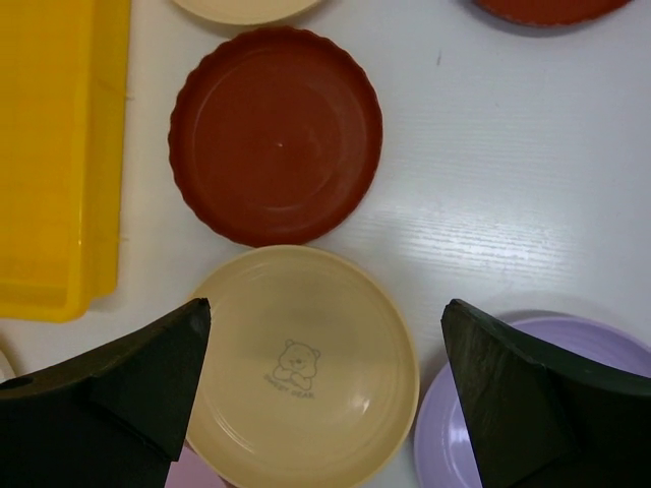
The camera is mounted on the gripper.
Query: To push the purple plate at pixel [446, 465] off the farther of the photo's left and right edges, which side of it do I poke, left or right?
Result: right
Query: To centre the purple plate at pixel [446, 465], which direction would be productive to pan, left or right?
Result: right
